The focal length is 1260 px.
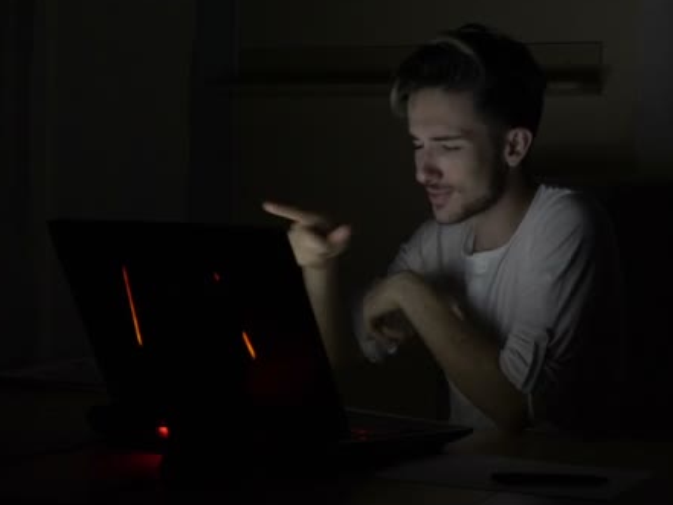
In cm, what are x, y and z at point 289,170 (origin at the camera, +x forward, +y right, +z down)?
(266, -10, -17)

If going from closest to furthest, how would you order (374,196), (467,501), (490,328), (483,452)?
1. (467,501)
2. (483,452)
3. (490,328)
4. (374,196)

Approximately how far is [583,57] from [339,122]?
54 cm

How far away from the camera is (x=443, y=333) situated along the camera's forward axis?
1979mm

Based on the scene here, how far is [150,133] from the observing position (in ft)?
9.49

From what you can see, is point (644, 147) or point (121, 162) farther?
point (121, 162)

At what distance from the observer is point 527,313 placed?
204 cm

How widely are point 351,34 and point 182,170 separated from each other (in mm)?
548

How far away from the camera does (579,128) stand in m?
2.28

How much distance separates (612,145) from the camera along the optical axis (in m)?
2.25

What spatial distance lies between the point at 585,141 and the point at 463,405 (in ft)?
1.77

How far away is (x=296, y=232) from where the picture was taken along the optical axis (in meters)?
1.99

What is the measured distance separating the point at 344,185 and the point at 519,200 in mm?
528

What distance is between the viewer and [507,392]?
194 centimetres

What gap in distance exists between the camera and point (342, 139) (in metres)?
2.56

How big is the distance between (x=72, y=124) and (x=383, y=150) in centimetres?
72

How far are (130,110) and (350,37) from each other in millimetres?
620

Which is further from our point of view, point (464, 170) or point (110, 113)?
point (110, 113)

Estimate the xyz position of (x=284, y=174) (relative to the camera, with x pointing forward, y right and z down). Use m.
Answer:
(2.67, -0.11, -0.16)

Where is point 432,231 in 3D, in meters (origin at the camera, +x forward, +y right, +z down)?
(2.30, 0.18, -0.04)

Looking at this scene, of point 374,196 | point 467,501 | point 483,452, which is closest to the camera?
point 467,501

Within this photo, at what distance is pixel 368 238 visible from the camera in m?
2.53

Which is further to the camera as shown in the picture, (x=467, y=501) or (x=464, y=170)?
(x=464, y=170)
